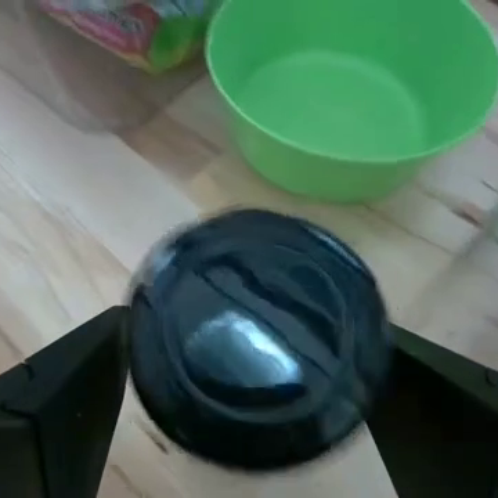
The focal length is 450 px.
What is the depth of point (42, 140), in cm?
22.7
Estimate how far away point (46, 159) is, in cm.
22.1
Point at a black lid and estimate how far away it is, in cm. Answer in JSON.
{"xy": [260, 324], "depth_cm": 7.6}
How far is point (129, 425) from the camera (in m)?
0.17
